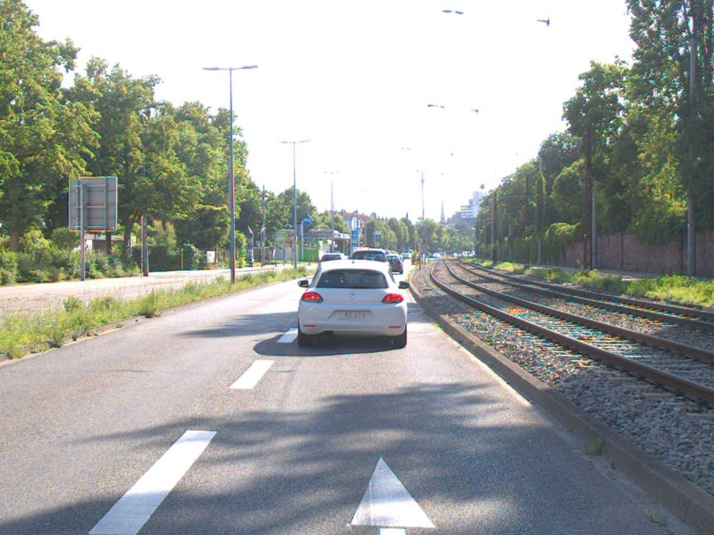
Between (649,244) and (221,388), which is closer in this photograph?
(221,388)

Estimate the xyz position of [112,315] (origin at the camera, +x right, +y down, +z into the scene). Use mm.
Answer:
(-4921, 926, 21112)

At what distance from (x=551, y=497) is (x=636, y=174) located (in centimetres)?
5452

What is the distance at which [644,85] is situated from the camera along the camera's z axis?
160 ft

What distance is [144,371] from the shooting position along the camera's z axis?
42.7ft

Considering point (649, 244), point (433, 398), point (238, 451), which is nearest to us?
point (238, 451)

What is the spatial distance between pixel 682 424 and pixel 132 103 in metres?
70.2

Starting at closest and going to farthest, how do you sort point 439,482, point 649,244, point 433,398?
point 439,482
point 433,398
point 649,244

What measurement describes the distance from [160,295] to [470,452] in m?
19.6

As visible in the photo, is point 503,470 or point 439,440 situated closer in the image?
point 503,470

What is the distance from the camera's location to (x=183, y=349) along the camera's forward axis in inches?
612

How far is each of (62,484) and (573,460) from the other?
3490 millimetres

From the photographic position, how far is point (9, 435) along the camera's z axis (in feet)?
27.7

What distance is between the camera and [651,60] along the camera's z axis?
1896 inches

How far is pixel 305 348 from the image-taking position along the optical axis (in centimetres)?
1576

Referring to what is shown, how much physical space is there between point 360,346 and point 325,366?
9.11ft

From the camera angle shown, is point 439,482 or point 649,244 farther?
point 649,244

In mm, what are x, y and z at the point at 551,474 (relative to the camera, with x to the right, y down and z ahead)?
(1301, 1320, 6948)

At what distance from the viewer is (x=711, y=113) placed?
44088 millimetres

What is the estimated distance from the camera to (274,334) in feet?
59.1

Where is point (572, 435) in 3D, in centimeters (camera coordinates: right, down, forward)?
(171, 128, 823)

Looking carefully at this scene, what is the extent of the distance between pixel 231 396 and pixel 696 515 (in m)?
5.62

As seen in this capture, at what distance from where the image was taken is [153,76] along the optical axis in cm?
7648
